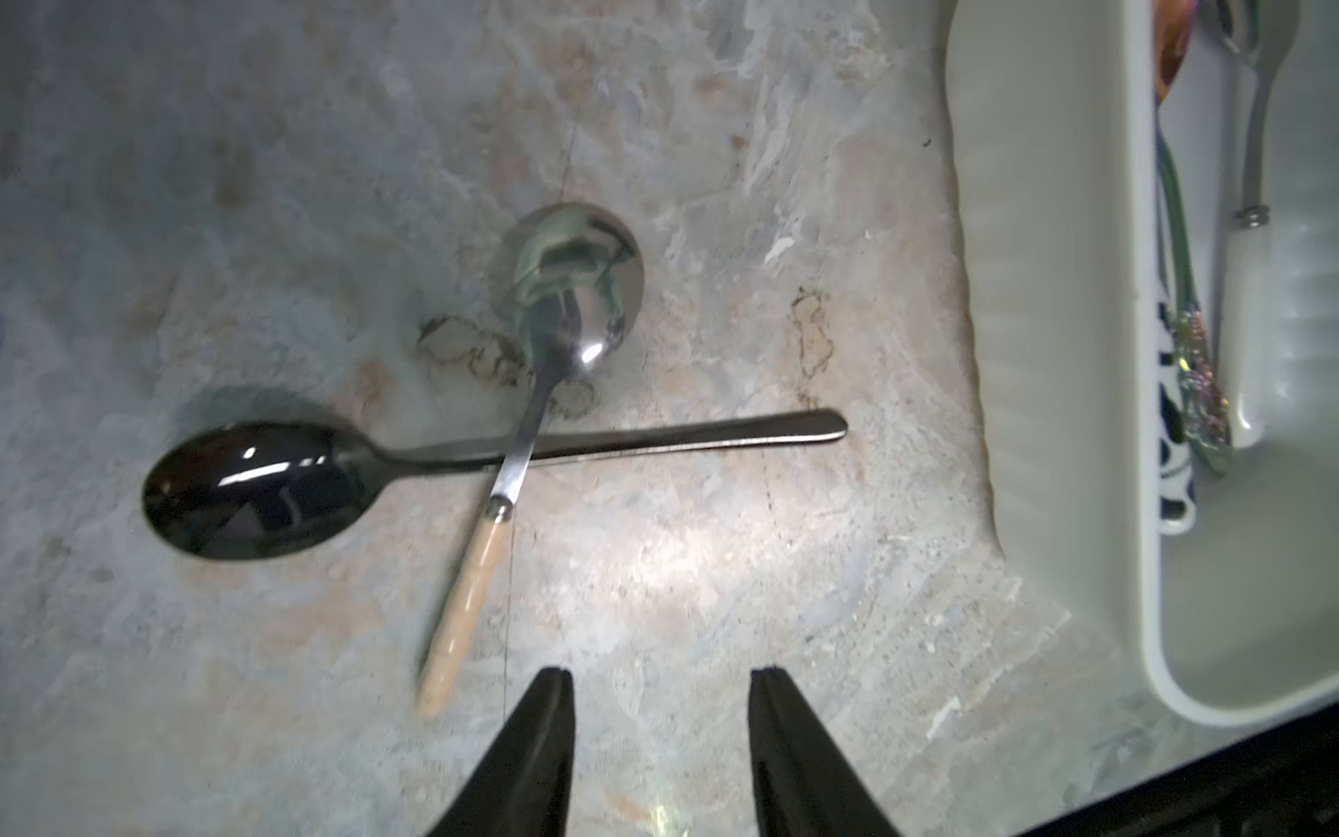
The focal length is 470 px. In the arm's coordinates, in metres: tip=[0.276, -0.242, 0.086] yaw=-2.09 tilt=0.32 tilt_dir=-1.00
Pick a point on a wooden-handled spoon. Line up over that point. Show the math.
Wooden-handled spoon: at (540, 393)
Where the gripper would land: (628, 529)
Offset right in the image: about -0.030 m
Offset up in the image: about 0.048 m
Image right, in the arm's axes = (cos(yaw), sin(yaw)) = (cos(-2.09), sin(-2.09)) = (-0.496, -0.868)
Image up, in the arm's axes = (-sin(yaw), cos(yaw)) = (0.868, -0.496)
Move = offset right * image right + offset up * image up = -0.030 * (-0.496, -0.868) + 0.048 * (0.868, -0.496) = (0.057, 0.002) m
Target = tip + move = (0.276, -0.242) + (0.057, 0.002) = (0.333, -0.240) m
Distance to move = sqrt(0.057^2 + 0.002^2) = 0.057 m
Lined up before the move (within 0.02 m)? 0.057 >= 0.02, so no
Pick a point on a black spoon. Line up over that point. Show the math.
Black spoon: at (406, 461)
Where the gripper would land: (628, 529)
Offset right in the image: about -0.073 m
Offset up in the image: about 0.027 m
Image right, in the arm's axes = (cos(yaw), sin(yaw)) = (cos(-2.09), sin(-2.09)) = (-0.496, -0.868)
Image up, in the arm's axes = (-sin(yaw), cos(yaw)) = (0.868, -0.496)
Move = offset right * image right + offset up * image up = -0.073 * (-0.496, -0.868) + 0.027 * (0.868, -0.496) = (0.060, 0.050) m
Target = tip + move = (0.276, -0.242) + (0.060, 0.050) = (0.336, -0.192) m
Distance to move = sqrt(0.060^2 + 0.050^2) = 0.078 m
Lined up before the move (within 0.02 m)? 0.078 >= 0.02, so no
